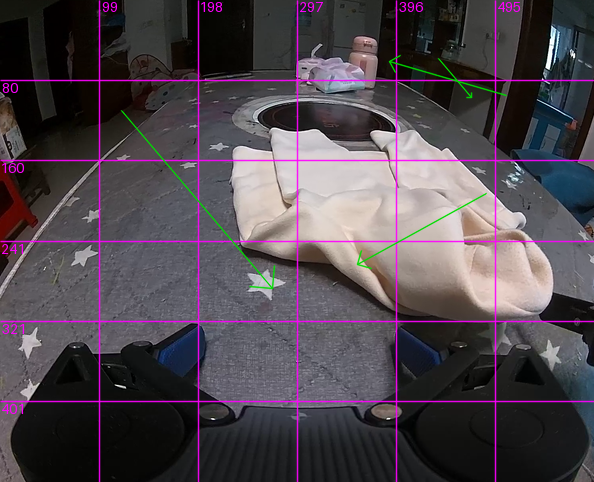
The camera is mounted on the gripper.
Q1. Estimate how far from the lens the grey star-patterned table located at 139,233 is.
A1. 0.225 meters.

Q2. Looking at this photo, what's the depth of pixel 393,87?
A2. 0.804 meters.

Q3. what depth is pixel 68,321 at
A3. 0.153 meters.

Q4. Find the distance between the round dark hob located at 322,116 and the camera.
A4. 0.494 meters.

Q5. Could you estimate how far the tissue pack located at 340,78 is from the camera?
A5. 0.619 meters.

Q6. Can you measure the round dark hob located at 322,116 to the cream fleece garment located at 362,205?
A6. 0.356 meters.

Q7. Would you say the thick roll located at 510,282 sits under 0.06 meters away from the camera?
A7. No.

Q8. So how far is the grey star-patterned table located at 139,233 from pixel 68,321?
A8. 0.097 meters.

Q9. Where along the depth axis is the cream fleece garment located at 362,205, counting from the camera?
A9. 0.198 meters.

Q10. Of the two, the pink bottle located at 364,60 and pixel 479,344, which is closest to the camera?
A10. Pixel 479,344.

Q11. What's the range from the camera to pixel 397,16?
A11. 3.336 meters.

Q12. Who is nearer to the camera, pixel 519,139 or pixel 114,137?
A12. Pixel 519,139.

